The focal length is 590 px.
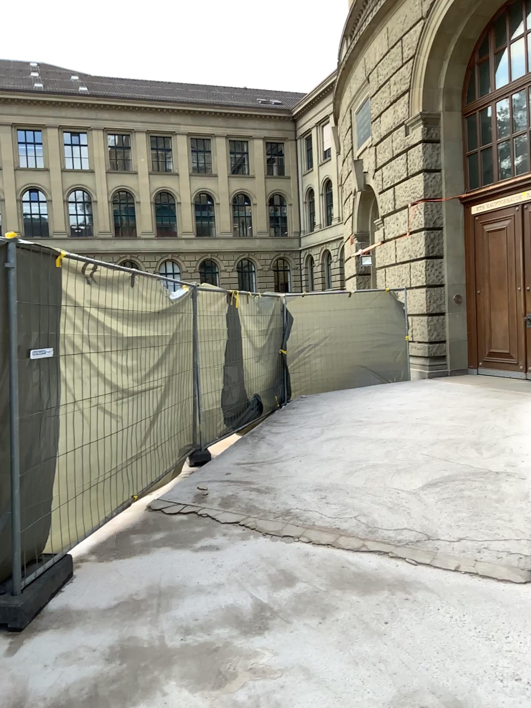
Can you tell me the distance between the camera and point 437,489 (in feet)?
15.8

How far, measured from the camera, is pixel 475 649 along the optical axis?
2.67m

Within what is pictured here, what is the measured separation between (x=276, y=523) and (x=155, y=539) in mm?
886

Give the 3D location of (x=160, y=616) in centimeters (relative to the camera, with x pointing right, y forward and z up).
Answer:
(-55, 305, -137)

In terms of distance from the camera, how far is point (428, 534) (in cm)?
402

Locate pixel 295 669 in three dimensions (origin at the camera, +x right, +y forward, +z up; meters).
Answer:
(0.13, 2.56, -1.38)

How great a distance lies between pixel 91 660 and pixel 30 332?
5.45ft

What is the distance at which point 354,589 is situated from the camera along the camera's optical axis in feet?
10.9

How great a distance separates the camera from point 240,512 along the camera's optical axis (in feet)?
15.1

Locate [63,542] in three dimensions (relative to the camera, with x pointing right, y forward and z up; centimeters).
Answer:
(-125, 362, -117)

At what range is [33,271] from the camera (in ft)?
10.4

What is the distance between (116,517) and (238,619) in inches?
76.4

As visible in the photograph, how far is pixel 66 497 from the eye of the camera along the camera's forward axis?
3676 mm

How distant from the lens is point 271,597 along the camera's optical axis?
3.24 m

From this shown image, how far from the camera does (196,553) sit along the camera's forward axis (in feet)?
12.7

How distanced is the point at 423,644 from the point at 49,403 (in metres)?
2.30
